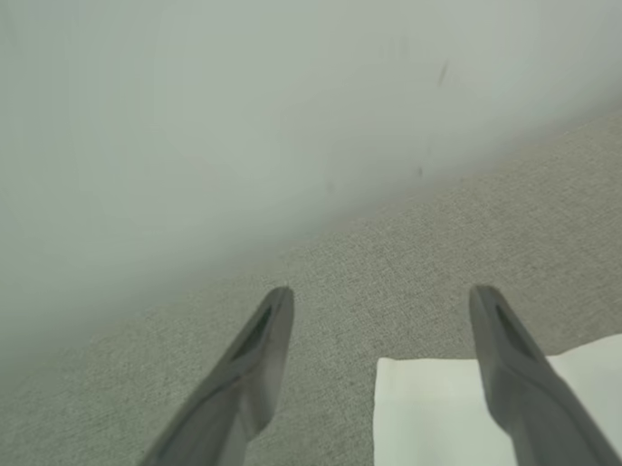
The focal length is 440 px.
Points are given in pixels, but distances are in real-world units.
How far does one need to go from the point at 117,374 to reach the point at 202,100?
0.200m

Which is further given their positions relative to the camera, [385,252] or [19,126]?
[19,126]

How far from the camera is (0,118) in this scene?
301mm

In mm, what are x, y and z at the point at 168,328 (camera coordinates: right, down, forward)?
(-77, 53, 245)

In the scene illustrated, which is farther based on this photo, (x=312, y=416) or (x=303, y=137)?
(x=303, y=137)

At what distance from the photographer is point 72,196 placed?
343 mm

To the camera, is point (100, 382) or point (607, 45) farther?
point (607, 45)

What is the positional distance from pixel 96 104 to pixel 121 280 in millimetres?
148

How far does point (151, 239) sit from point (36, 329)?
0.417ft

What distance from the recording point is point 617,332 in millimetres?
175

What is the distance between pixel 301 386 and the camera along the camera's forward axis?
0.193 meters

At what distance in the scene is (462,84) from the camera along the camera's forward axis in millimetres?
402

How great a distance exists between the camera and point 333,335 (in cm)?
21.1

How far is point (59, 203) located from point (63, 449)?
0.644 feet

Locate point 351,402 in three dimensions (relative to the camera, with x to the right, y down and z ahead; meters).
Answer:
(0.017, 0.074, 0.181)

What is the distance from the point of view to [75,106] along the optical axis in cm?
31.2

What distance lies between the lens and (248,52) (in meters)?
0.329

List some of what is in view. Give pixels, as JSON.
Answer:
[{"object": "white sleeve", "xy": [610, 412]}]
